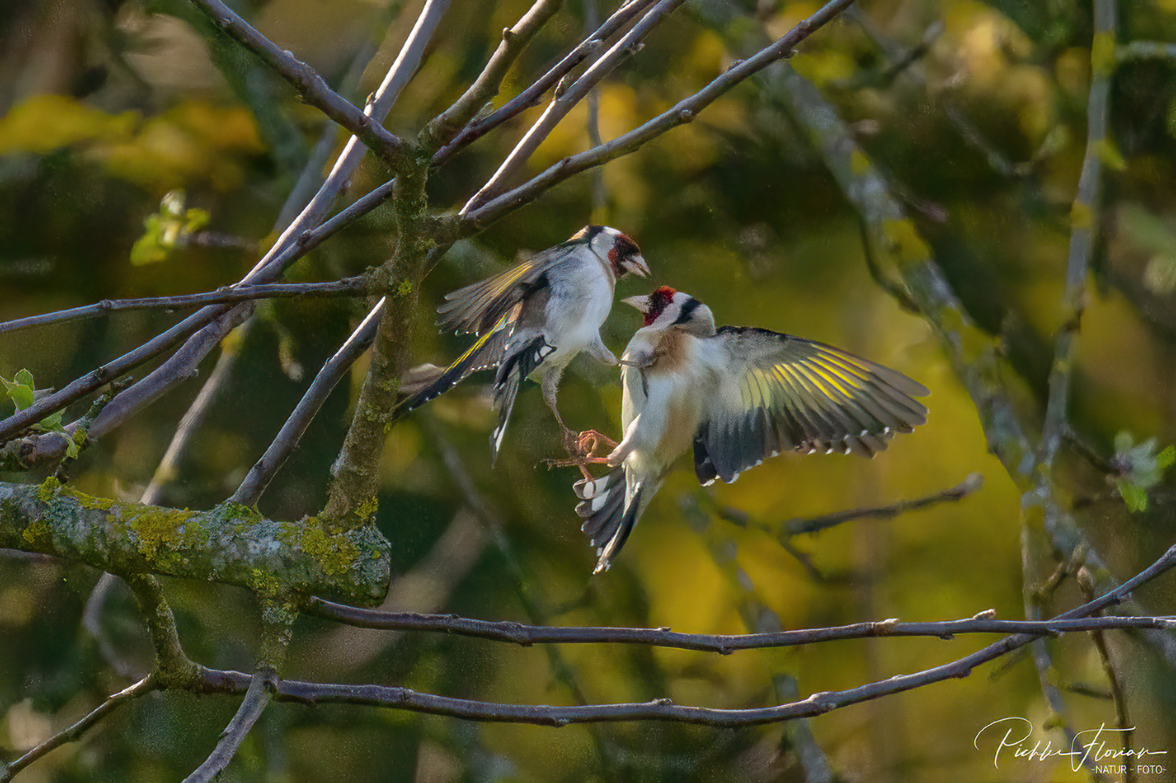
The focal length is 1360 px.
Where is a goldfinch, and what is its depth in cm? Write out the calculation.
Location: (730, 409)
Opposite edges: (582, 441), (921, 385)
Size in the image = √((921 - 582)² + (441 - 385)²) = 344 px
True size ≈ 14.9 cm
Distance = focal length · true size / size in the image = 1360 · 14.9 / 344 = 58.9 cm
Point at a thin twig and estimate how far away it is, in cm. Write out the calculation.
Location: (881, 510)
Opposite edges: (775, 532), (982, 482)
Size in the image = √((982 - 775)² + (532 - 482)²) = 213 px
True size ≈ 11.5 cm
Distance = focal length · true size / size in the image = 1360 · 11.5 / 213 = 73.4 cm
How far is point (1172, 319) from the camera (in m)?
0.895
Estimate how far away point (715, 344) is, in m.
0.578
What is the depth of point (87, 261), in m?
0.817
